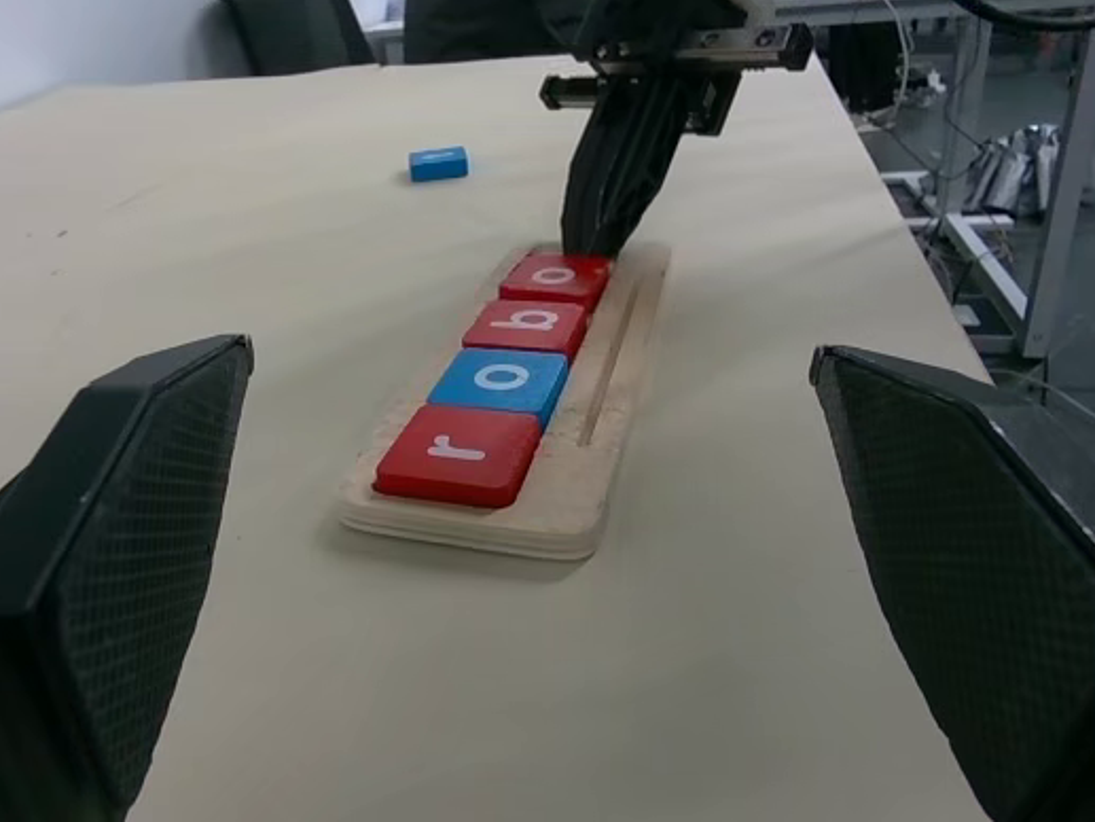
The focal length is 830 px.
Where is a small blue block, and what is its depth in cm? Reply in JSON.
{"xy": [447, 164], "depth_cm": 44.1}
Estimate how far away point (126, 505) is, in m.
0.066
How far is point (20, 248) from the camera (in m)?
0.424
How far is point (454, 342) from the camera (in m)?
0.263
